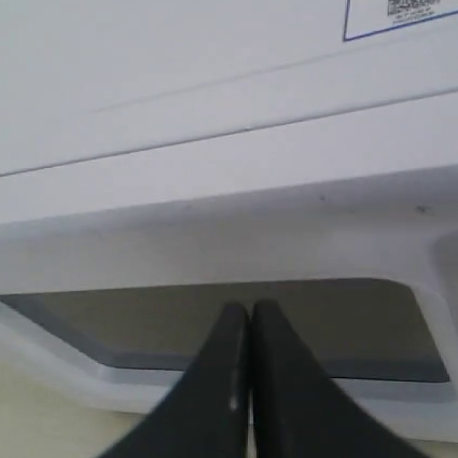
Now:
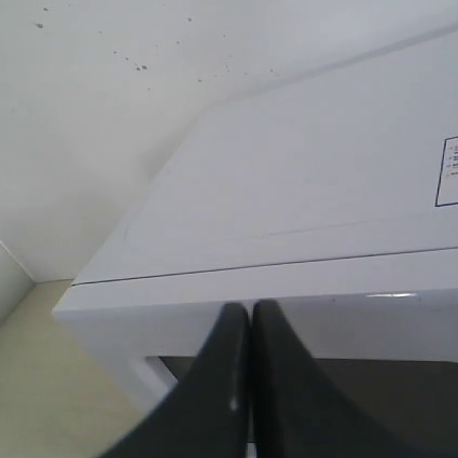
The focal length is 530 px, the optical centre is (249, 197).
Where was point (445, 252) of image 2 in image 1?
[361, 114]
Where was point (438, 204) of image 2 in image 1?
[347, 37]
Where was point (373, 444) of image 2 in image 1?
on the gripper
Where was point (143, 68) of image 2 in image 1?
out of view
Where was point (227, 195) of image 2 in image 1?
[54, 55]
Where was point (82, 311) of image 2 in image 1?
out of view
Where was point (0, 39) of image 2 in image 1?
out of view
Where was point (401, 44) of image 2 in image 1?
out of view
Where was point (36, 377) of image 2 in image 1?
out of view
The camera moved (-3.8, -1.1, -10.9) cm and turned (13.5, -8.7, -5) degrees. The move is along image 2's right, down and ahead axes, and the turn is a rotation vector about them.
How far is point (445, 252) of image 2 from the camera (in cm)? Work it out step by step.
Same point in image 1: (361, 114)
Lens distortion: small
With the camera's turn undone = (361, 114) rotated by (-13.5, 8.7, 5) degrees = (449, 253)
Shift in x = 449 - 445 = 4 px, too small to triangulate
Depth by eye ≈ 25.8 cm
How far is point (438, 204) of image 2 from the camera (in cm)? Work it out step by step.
Same point in image 1: (347, 37)
Lens distortion: small
With the camera's turn undone = (347, 37) rotated by (-13.5, 8.7, 5) degrees = (436, 175)
Shift in y = 175 - 204 = -29 px
Pixels from centre = 175 - 197 = -22 px
Depth = (focal length * move down - pixels from centre * move ahead) / shift = (530 * (-1.1) - (-22) * (-10.9)) / (-29) = (-583 - 239.8) / (-29) = -822.8 / (-29) = 28.4 cm
